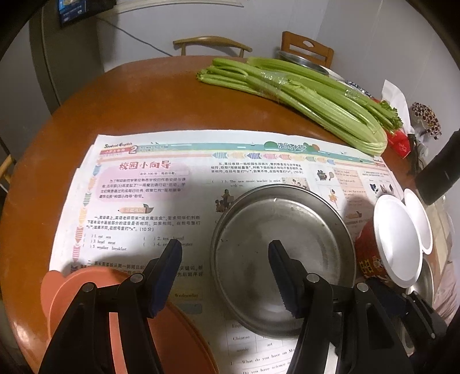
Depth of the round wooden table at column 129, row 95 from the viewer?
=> 260 mm
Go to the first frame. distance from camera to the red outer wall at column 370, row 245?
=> 129 mm
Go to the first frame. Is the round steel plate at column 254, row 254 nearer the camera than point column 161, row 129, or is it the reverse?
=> the round steel plate at column 254, row 254
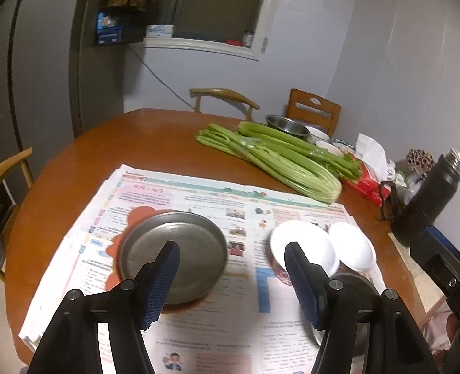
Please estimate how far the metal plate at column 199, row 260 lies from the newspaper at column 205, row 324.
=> 84 mm
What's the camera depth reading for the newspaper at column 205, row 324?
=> 200 mm
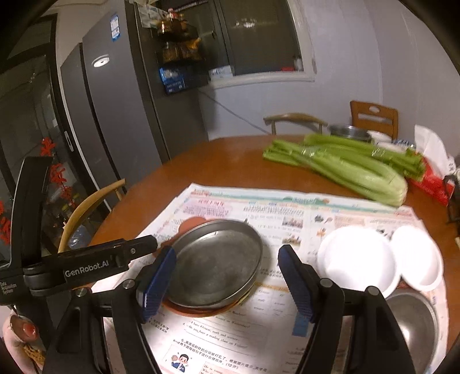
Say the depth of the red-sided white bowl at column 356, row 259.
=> 187 mm
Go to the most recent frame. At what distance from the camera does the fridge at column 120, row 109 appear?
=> 770 mm
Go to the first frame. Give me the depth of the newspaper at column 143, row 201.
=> 159 mm
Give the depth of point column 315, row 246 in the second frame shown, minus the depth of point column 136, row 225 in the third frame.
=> -60 mm
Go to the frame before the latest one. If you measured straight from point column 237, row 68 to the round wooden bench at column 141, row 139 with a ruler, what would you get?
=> 1043 mm
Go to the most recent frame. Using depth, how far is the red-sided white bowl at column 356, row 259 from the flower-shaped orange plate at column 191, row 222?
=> 258 mm
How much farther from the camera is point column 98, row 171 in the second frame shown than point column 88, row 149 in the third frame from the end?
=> 187 mm
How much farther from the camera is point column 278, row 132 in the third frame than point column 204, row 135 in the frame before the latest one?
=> 756 mm
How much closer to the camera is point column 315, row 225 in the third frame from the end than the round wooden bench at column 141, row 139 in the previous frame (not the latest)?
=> 338 mm
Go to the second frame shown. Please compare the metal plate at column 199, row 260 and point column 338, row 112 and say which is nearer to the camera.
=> the metal plate at column 199, row 260
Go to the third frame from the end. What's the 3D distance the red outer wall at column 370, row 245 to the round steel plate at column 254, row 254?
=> 120 mm
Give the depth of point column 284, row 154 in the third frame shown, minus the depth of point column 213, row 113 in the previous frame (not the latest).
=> -952 mm
